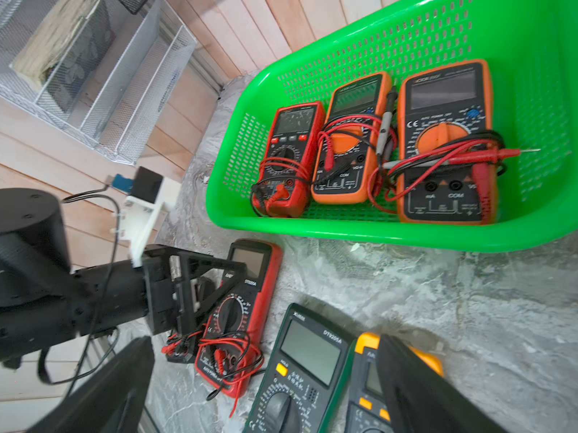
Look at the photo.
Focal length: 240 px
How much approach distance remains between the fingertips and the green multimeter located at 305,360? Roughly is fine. 4in
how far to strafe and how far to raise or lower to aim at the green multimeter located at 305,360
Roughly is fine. 2in right and 6in down
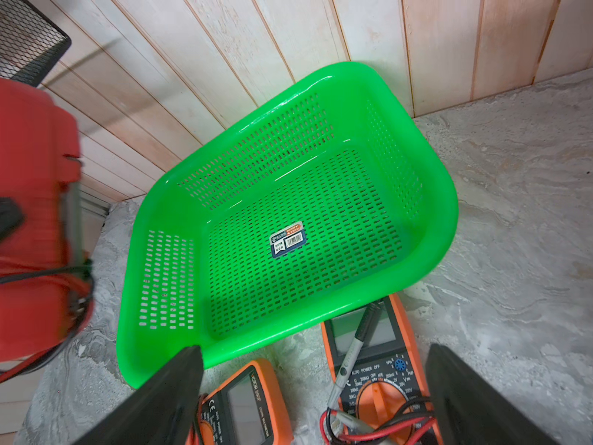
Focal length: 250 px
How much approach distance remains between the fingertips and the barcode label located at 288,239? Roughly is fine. 9in
